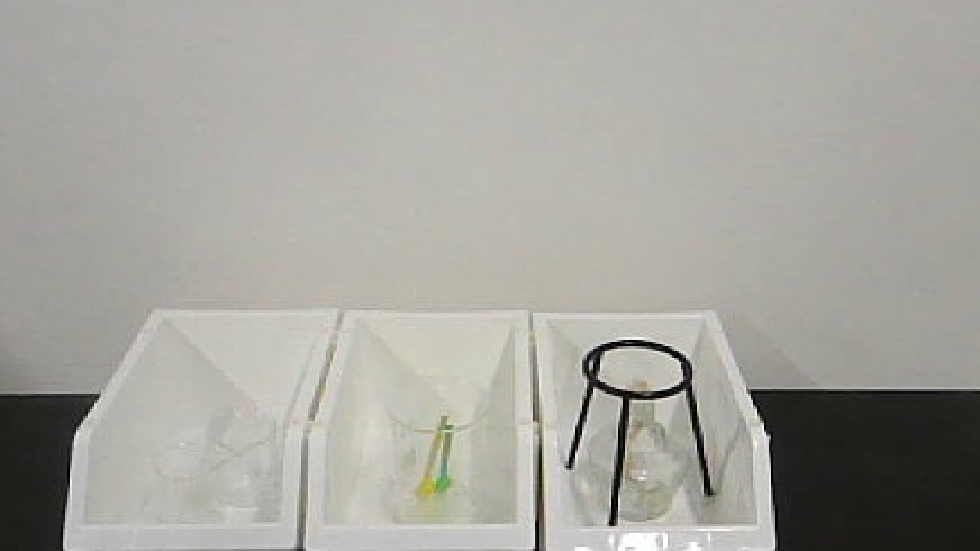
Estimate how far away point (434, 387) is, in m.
0.938
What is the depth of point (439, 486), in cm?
85.8
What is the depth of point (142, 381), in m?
0.848
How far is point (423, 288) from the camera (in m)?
0.985
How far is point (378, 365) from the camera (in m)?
0.934
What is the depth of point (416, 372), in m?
0.935
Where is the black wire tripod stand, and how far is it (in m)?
(592, 378), 0.933 m
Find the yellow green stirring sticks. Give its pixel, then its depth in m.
(437, 477), 0.856 m
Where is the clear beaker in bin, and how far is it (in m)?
(432, 473), 0.861 m
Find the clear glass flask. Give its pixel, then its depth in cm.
(648, 448), 85.1 cm
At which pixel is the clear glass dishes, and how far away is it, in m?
(223, 475), 0.863 m
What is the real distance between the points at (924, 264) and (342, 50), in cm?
53.7
